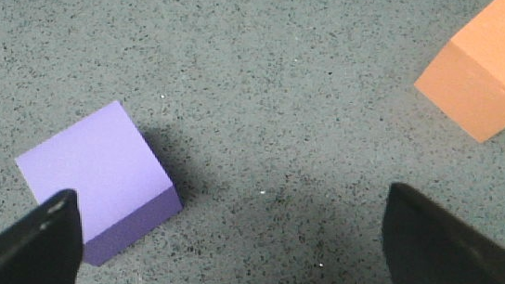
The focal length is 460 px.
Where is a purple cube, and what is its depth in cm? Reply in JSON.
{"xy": [100, 158], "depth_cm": 24.2}
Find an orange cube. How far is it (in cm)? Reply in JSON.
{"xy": [478, 81], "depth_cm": 28.0}
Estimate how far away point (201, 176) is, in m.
0.299
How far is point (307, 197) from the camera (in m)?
0.295
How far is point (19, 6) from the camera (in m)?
0.351
